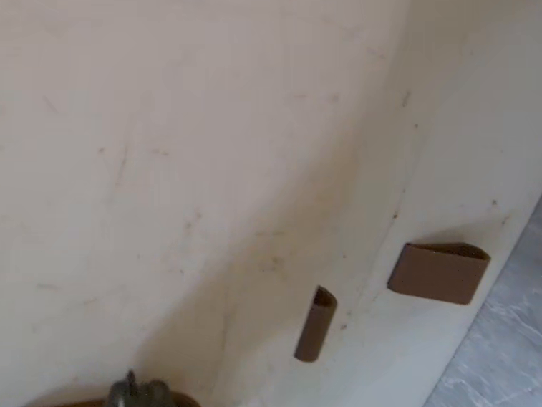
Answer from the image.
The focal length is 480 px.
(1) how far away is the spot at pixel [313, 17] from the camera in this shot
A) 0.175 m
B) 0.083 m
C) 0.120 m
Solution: B
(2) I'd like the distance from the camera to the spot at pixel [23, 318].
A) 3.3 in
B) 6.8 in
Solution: A
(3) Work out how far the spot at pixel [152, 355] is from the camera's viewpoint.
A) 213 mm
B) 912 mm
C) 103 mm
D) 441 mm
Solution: C
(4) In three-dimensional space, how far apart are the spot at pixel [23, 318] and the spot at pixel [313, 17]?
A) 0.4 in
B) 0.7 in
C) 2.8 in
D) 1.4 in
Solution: C
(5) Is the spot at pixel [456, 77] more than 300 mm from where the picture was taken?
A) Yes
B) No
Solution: B
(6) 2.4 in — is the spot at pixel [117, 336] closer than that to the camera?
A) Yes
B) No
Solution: B
